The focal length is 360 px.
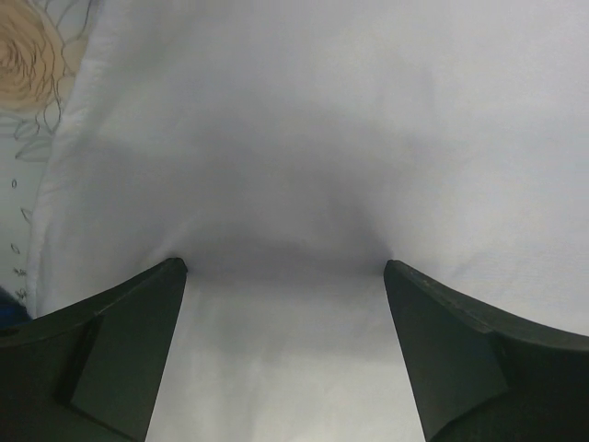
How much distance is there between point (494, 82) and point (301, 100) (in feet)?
0.219

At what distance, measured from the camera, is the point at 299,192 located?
0.140 m

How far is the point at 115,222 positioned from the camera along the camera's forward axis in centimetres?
14.6

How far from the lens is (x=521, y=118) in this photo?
0.127 m

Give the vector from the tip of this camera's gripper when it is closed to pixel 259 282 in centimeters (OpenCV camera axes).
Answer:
(-1.0, 0.7, 0.6)

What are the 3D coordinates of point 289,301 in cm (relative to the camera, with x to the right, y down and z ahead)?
(0.1, 3.4, 15.9)

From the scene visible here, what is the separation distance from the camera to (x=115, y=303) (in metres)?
0.094

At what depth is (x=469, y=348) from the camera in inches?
3.21

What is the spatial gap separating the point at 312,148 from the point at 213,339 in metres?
0.098

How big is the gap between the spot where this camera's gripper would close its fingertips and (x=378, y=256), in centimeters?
4.0

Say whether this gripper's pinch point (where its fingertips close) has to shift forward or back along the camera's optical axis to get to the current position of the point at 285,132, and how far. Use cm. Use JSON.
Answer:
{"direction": "back", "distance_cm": 1.9}

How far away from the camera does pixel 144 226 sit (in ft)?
0.479

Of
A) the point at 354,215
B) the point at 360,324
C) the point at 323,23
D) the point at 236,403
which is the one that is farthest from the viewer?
the point at 236,403

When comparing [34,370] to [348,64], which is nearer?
[34,370]

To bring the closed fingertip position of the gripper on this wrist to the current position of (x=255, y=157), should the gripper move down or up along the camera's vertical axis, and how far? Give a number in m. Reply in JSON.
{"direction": "up", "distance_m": 0.043}

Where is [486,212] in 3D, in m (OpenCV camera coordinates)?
(0.078, -0.005, 0.141)

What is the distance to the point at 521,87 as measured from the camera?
0.124 m

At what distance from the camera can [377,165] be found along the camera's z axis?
13.5 centimetres

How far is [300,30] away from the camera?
0.387ft

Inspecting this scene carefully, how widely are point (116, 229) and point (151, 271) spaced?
0.035 m

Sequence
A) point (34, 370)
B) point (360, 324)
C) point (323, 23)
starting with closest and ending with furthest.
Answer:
1. point (34, 370)
2. point (323, 23)
3. point (360, 324)

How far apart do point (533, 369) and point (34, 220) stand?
170 mm

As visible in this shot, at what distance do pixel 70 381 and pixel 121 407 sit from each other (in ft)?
0.092

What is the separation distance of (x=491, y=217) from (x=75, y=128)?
16.3 centimetres

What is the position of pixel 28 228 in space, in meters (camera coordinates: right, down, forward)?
(-0.107, 0.002, 0.147)

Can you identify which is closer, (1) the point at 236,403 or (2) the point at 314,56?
(2) the point at 314,56

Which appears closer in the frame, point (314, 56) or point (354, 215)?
point (314, 56)
